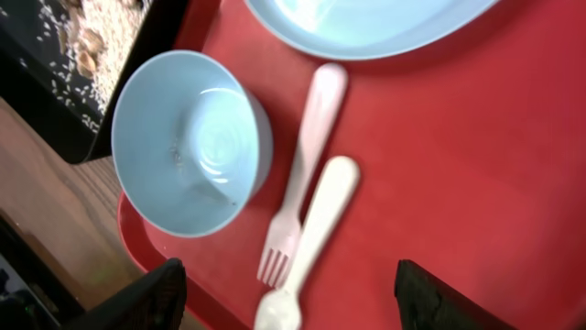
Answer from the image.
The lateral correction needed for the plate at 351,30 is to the right.
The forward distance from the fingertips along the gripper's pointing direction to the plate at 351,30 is 5.4 in.
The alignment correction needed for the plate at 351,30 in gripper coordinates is 1.5 in to the right and 2.8 in up.
